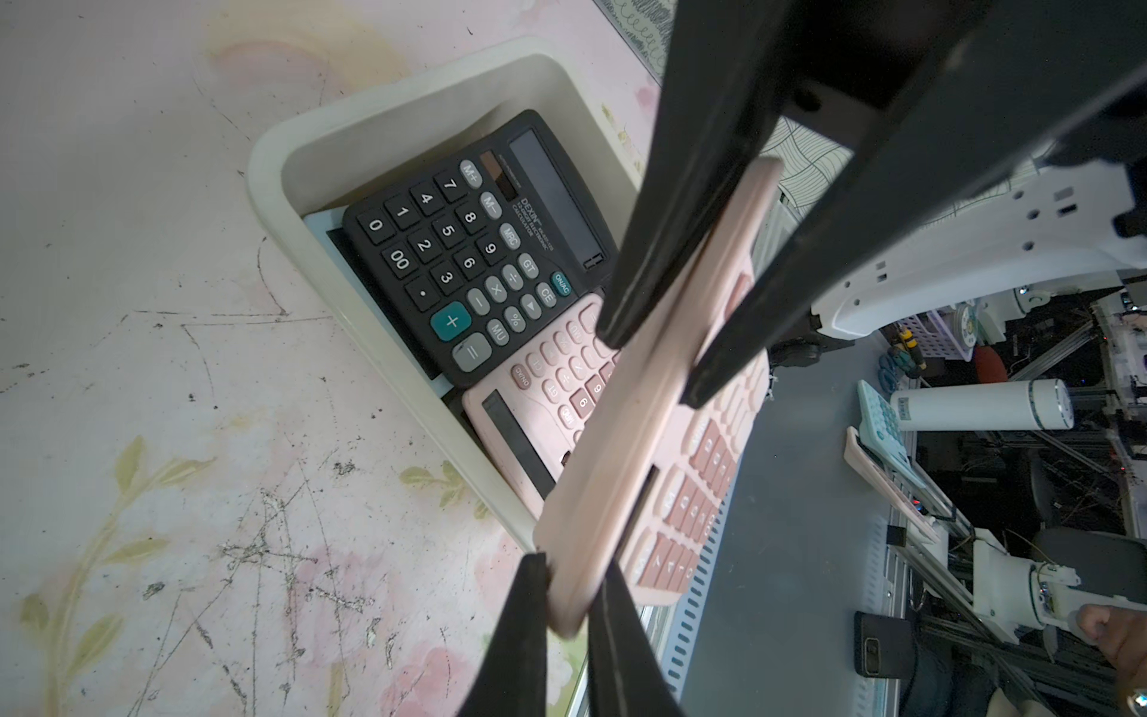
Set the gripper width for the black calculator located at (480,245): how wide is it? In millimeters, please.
It measures about 154 mm.
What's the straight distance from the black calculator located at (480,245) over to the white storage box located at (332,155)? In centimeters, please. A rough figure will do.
~9 cm
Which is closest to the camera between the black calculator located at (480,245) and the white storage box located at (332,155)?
The white storage box, I think.
